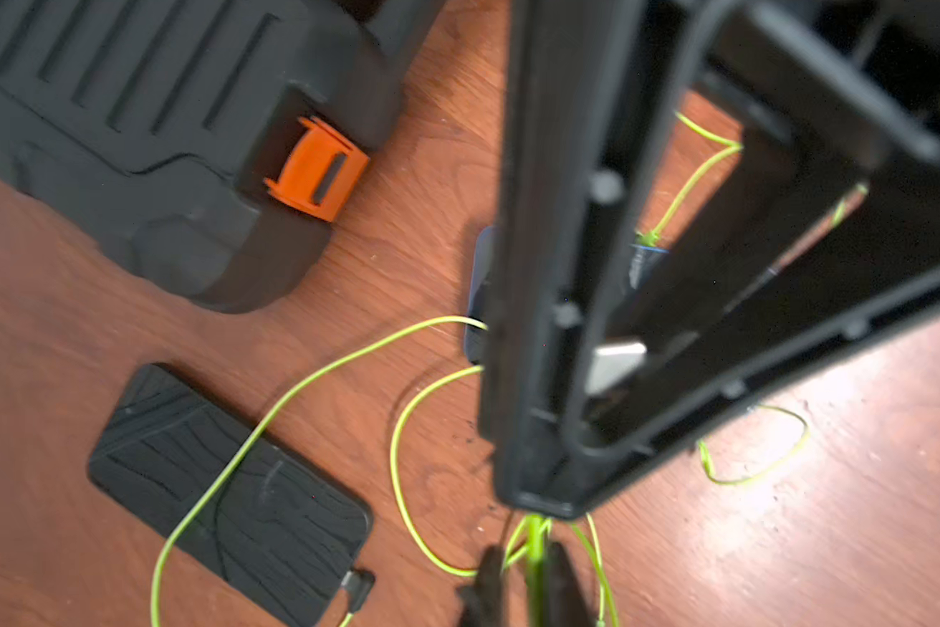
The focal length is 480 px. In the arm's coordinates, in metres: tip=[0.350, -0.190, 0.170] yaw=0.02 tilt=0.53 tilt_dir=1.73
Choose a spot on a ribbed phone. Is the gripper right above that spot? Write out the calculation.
Ribbed phone: pixel (229, 497)
Spot straight below the gripper: (553, 405)
Gap right in the picture: about -0.174 m
Gap up in the picture: about -0.047 m
Picture right, in the arm's axes = (cos(yaw), sin(yaw)) = (cos(0.02), sin(0.02)) = (1.000, 0.020)
Picture up, in the arm's axes = (-sin(yaw), cos(yaw)) = (-0.020, 1.000)
Move = gap right * picture right + gap up * picture up = -0.174 * (1.000, 0.020) + (-0.047) * (-0.020, 1.000) = (-0.173, -0.050) m
New position = tip + move = (0.350, -0.190) + (-0.173, -0.050) = (0.177, -0.240) m
Distance to move = sqrt((-0.173)^2 + (-0.050)^2) = 0.180 m
Lined up (within 0.02 m)? 0.180 >= 0.02, so no
